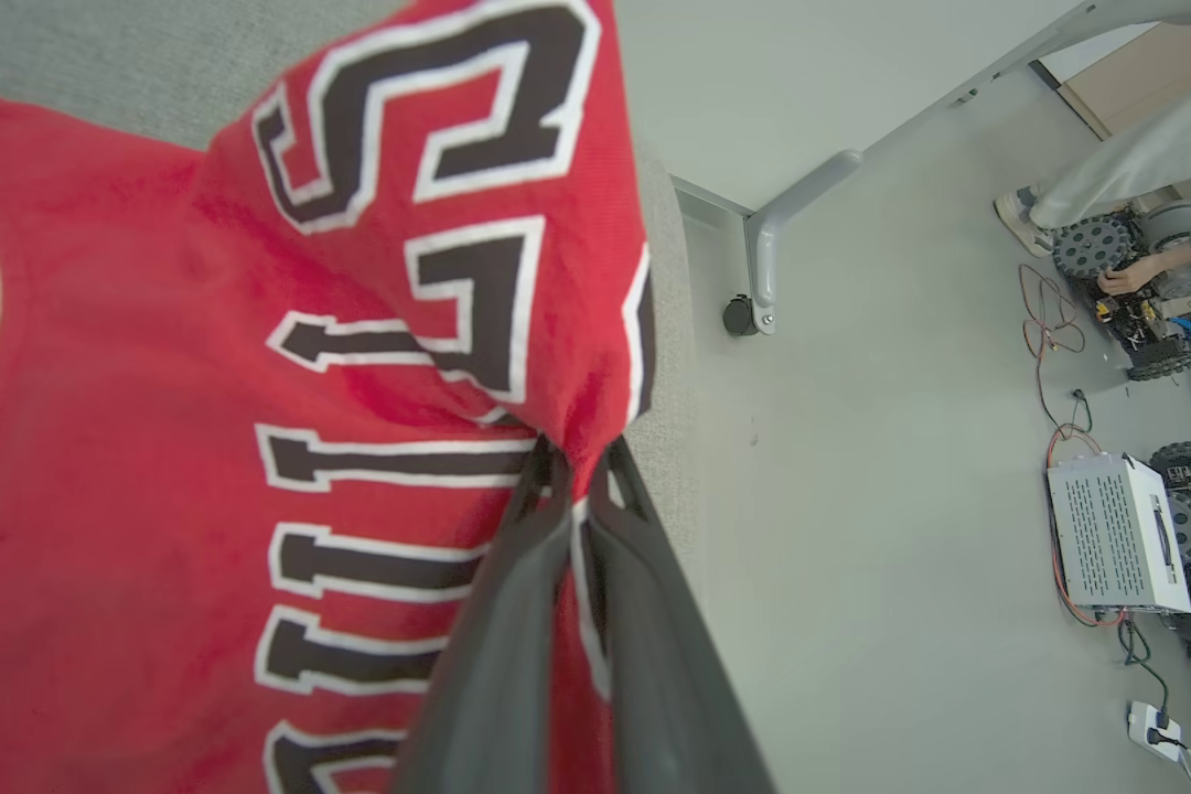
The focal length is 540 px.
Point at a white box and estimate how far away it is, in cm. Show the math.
Pixel: (1115, 536)
Edges: (1103, 452), (1129, 607)
Apparent size = sqrt((1129 - 1103)^2 + (607 - 452)^2) = 157 px
Real size: about 33.1 cm
Depth = focal length * real size / apparent size = 540 * 33.1 / 157 = 113.8 cm
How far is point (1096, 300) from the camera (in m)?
1.763
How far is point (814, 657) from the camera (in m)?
0.807
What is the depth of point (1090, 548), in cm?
115.9
